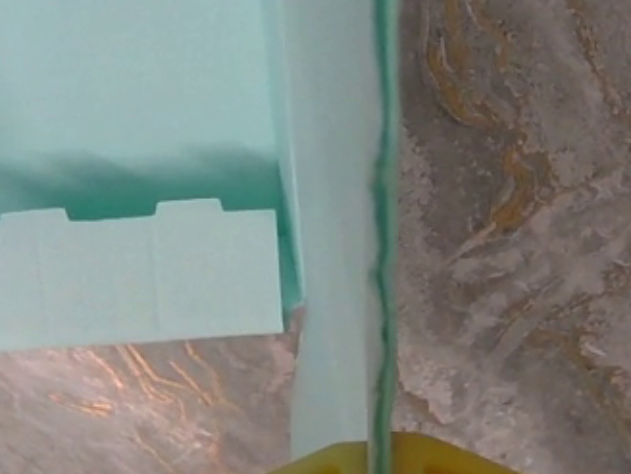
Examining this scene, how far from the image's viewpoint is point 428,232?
26.6cm

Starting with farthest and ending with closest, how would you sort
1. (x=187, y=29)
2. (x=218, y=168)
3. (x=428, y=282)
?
(x=428, y=282), (x=218, y=168), (x=187, y=29)

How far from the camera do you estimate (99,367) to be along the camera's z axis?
0.277 m

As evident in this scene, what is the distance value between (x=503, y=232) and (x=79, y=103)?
0.149m

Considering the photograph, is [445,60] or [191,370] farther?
[191,370]

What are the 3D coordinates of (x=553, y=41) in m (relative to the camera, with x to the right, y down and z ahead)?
(0.081, -0.067, 0.248)

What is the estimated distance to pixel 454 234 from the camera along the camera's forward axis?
26.6cm

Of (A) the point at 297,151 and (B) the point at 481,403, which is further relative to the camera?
(B) the point at 481,403

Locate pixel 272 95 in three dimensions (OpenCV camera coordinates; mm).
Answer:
(-13, -44, 232)

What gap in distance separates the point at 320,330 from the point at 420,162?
6.7cm

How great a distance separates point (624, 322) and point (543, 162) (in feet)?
0.229

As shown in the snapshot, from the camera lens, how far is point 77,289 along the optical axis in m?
0.229

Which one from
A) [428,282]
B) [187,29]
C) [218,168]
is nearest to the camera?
[187,29]

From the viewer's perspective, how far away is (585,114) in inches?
10.04

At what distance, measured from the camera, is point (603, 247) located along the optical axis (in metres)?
0.268

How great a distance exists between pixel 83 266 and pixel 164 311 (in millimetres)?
27

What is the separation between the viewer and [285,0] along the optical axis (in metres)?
0.214

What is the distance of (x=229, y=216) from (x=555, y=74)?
0.397 feet

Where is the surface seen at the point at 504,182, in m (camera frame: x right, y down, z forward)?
(0.067, -0.019, 0.261)

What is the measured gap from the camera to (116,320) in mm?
231

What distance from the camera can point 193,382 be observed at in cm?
27.9

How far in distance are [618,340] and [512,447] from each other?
58 mm

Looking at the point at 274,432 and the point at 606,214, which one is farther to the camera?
the point at 274,432
